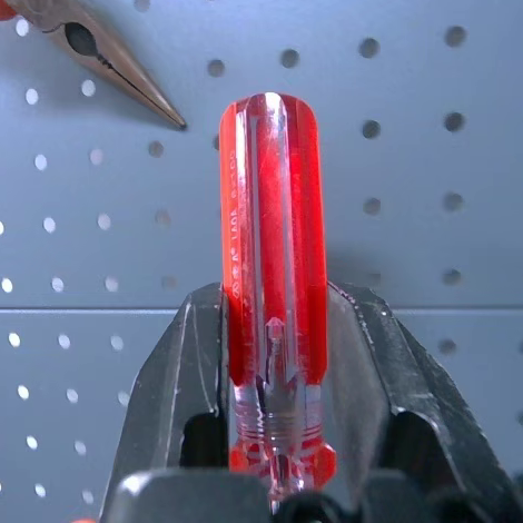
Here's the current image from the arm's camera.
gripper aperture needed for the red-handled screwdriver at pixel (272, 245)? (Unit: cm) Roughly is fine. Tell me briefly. The red-handled screwdriver at pixel (272, 245) is roughly 2cm across.
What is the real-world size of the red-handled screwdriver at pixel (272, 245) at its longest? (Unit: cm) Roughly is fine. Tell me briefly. The estimate for the length of the red-handled screwdriver at pixel (272, 245) is 9cm.
